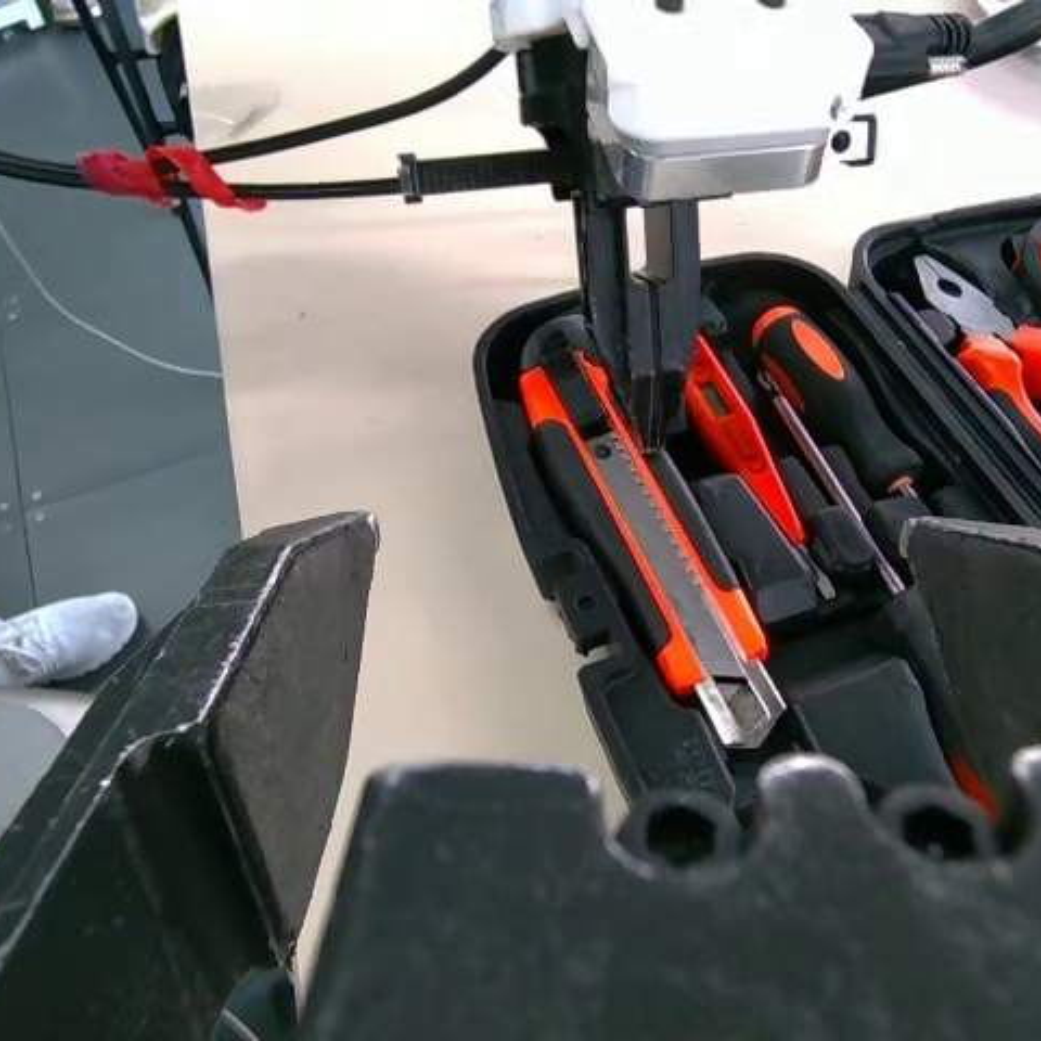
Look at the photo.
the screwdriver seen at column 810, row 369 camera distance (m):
0.29
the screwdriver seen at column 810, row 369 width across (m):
0.02
